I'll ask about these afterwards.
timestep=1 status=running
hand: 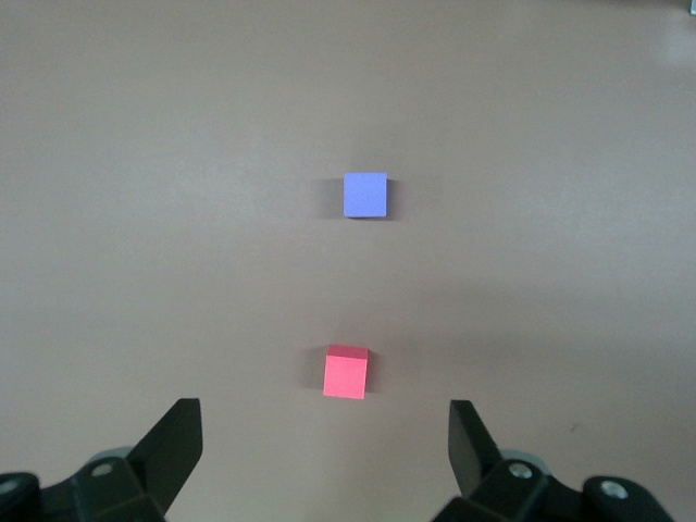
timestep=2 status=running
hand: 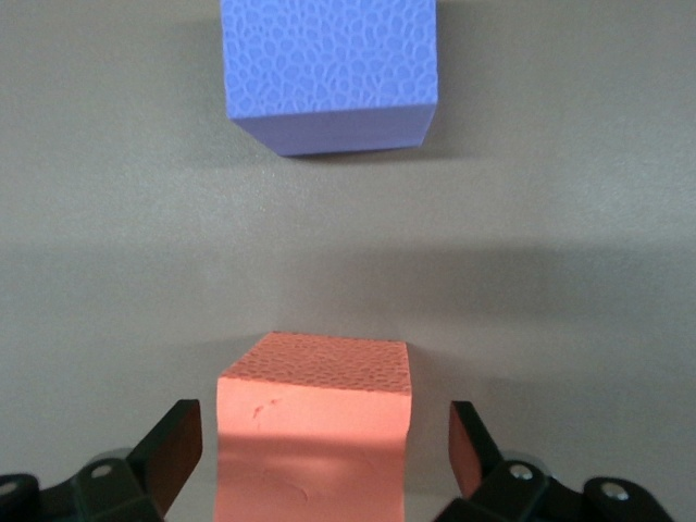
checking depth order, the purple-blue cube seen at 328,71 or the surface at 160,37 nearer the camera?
The purple-blue cube seen at 328,71.
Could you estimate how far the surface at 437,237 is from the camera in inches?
6.9 inches.
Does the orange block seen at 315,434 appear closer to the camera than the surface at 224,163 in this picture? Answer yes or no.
Yes.
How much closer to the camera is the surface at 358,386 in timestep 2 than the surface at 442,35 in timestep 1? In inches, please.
19.9 inches.
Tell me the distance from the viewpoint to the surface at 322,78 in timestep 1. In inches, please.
25.3 inches.
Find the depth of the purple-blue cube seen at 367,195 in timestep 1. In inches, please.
23.5 inches.
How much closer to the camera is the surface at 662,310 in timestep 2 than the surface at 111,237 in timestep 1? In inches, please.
19.7 inches.
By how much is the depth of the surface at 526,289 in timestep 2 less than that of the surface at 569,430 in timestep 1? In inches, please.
19.9 inches.
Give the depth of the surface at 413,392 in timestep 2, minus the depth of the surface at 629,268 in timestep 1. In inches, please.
-18.6 inches.
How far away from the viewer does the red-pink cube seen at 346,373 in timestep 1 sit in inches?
24.6 inches.
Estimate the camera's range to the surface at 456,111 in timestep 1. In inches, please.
25.3 inches.
